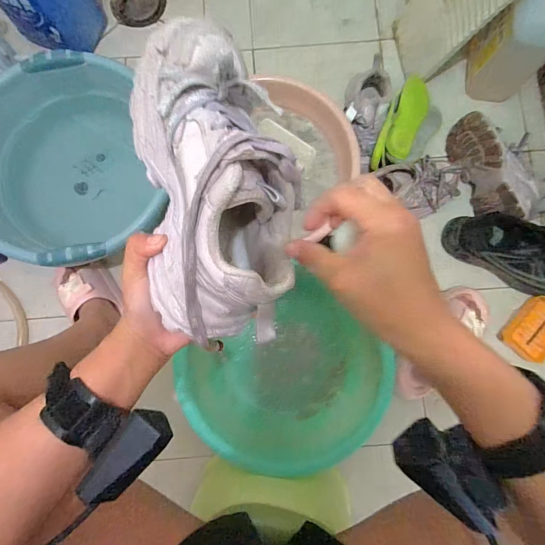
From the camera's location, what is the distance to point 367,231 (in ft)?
0.636

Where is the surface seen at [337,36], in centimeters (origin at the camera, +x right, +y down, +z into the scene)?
(14.3, -52.1, 74.2)

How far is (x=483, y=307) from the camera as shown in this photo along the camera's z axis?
26.38 inches

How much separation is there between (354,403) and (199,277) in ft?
1.732

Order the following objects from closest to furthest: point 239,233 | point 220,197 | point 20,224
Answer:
1. point 220,197
2. point 239,233
3. point 20,224

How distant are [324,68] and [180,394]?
0.724 m

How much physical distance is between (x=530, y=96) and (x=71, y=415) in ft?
3.210

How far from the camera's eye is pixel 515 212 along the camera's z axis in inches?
25.33

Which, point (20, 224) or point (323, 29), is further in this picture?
point (323, 29)

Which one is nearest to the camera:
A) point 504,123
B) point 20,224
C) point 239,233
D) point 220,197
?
point 220,197

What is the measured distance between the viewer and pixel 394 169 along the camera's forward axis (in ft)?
2.071

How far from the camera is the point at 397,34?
728 mm

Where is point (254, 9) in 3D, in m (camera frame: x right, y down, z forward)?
(-0.041, -0.592, 0.758)

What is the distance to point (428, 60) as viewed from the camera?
2.218ft

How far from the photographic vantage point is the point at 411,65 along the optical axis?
2.337ft

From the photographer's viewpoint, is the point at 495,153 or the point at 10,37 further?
the point at 10,37

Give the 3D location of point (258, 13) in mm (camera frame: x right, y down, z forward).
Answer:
(-32, -583, 759)

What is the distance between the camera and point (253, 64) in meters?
0.747

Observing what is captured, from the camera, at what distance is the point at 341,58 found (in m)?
0.740

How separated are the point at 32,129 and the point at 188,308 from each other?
61.5 centimetres

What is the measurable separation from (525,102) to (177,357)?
2.908 ft

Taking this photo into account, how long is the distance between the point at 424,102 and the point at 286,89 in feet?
0.958

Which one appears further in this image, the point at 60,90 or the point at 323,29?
the point at 323,29
